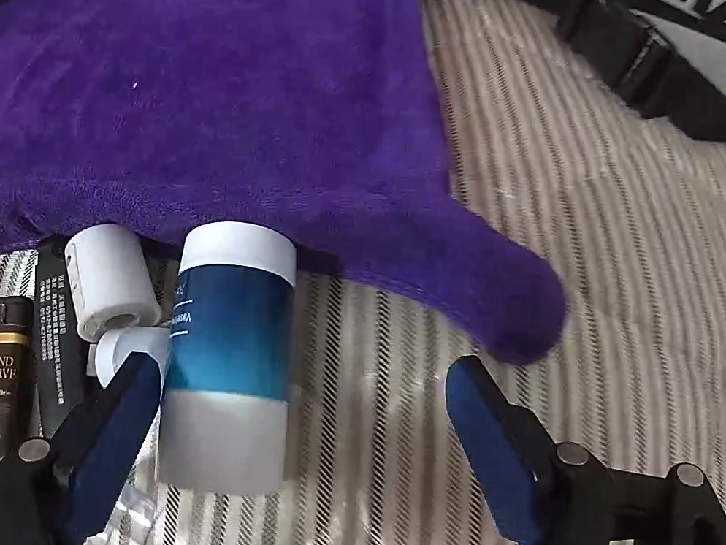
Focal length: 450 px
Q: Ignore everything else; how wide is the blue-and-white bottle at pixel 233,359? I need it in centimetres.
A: 3.3
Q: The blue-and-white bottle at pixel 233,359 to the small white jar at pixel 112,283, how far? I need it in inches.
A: 1.9
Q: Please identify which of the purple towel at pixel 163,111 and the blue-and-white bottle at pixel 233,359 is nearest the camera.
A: blue-and-white bottle
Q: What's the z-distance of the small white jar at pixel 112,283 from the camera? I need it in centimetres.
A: 13.1
